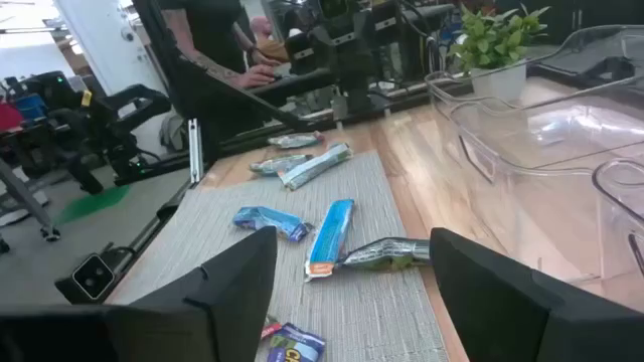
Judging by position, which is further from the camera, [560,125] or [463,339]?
[560,125]

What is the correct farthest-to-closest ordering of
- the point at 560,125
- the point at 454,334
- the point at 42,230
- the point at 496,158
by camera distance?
the point at 42,230, the point at 560,125, the point at 496,158, the point at 454,334

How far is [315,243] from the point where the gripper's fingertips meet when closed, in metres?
0.24

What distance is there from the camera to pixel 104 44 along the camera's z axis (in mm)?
3393

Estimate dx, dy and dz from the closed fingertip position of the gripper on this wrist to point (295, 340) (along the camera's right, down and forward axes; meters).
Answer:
(-0.032, 0.103, 0.143)

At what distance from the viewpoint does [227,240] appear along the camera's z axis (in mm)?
442

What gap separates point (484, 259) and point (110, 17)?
4367 mm

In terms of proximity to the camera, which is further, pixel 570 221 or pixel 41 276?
pixel 41 276

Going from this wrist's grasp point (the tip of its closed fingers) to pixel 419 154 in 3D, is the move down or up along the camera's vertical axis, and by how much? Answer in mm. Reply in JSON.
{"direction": "up", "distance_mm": 62}

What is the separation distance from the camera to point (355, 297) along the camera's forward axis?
29.5 centimetres

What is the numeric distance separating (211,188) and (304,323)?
412 mm

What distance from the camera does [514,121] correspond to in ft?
1.21

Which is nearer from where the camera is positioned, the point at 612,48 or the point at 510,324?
the point at 510,324

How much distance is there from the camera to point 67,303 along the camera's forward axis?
15.42 inches

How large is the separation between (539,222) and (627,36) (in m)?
0.48

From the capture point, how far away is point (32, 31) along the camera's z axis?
3418 mm

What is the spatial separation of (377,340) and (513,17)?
508mm

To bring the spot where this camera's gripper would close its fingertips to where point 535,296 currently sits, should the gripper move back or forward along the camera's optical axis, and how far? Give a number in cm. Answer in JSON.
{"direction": "back", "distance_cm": 4.7}

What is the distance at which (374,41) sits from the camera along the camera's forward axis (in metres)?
0.53

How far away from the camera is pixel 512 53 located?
509mm

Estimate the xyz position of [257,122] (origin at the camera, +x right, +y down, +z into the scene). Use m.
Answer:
(-0.165, -0.151, 0.816)

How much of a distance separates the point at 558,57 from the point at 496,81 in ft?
0.70

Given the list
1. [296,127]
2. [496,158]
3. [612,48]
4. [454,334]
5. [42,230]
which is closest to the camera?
[454,334]

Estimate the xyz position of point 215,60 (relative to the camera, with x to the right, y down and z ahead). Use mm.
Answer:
(-253, -287, 766)

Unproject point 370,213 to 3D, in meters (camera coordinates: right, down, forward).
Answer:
(0.058, 0.038, 0.404)

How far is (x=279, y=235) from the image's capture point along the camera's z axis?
0.41 metres

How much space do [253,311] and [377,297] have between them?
0.23 m
